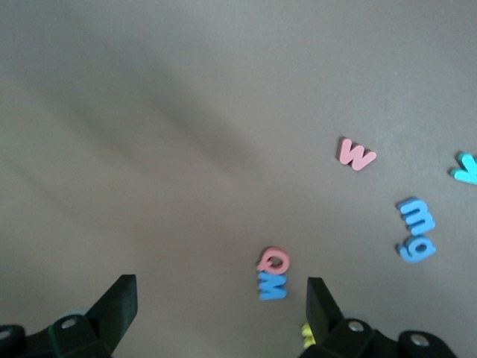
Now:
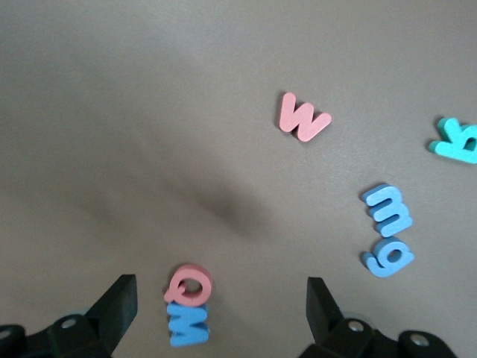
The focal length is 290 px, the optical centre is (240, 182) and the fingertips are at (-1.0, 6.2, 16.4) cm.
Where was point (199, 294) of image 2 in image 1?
[281, 267]
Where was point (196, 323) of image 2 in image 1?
[278, 285]
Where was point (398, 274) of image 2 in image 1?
[423, 261]
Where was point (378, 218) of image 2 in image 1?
[409, 222]
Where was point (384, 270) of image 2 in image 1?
[412, 258]
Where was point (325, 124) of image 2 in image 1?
[372, 159]
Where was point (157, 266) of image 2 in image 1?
[253, 247]
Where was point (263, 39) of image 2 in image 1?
[329, 101]
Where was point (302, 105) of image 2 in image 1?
[355, 146]
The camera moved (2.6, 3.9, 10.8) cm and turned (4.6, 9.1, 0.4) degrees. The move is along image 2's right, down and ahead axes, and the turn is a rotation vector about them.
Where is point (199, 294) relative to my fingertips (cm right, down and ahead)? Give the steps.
In image 1: (281, 267)
Lens distortion: small
Corrected for the turn = (281, 267) rotated by (-4.6, -9.1, -0.4) degrees = (236, 292)
Disparity in x = 236 - 199 = 37 px
Pixels from centre = 236 - 240 = -4 px
Depth = (focal length · move right - pixels from centre · move ahead) / disparity = (290 · 2.6 - (-4) · 10.8) / 37 = (754 - (-43.2)) / 37 = 797.2 / 37 = 21.5 cm
Right of the camera = (x - centre x) · depth / focal length = (199 - 240) · 21.5 / 290 = -3.0 cm
Down from the camera = (y - centre y) · depth / focal length = (294 - 182) · 21.5 / 290 = 8.3 cm
Offset = (right, down, depth) - fingertips = (-3.0, 8.3, 21.5) - (-1.0, 6.2, 16.4) = (-2.0, 2.1, 5.1) cm
If I closed now, would that point be between the fingertips? no
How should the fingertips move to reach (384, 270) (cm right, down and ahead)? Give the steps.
In image 1: (412, 258)
Lens distortion: small, but the parallax is too slight for a reliable depth
Depth ≈ 22.0 cm
Right of the camera = (x - centre x) · depth / focal length = (384 - 240) · 22.0 / 290 = 10.9 cm
Down from the camera = (y - centre y) · depth / focal length = (270 - 182) · 22.0 / 290 = 6.7 cm
Offset = (right, down, depth) - fingertips = (10.9, 6.7, 22.0) - (-1.0, 6.2, 16.4) = (11.9, 0.5, 5.6) cm
If I closed now, would that point be between the fingertips? no
